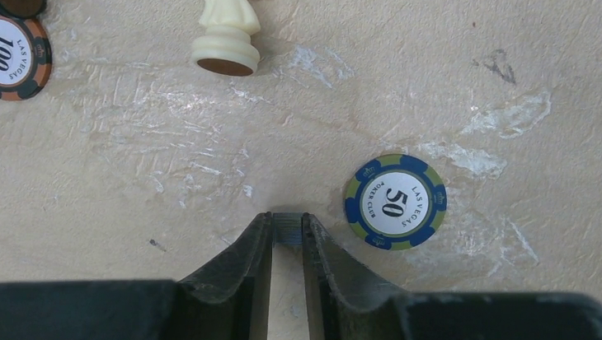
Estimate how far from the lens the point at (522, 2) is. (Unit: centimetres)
12.9 centimetres

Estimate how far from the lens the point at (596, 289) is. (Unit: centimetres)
14.6 centimetres

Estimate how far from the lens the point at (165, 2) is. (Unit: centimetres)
13.9 centimetres

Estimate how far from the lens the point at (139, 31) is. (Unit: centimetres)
14.1 centimetres

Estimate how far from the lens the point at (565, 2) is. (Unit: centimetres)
12.8 centimetres

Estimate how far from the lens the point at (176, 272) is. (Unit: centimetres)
16.1 centimetres

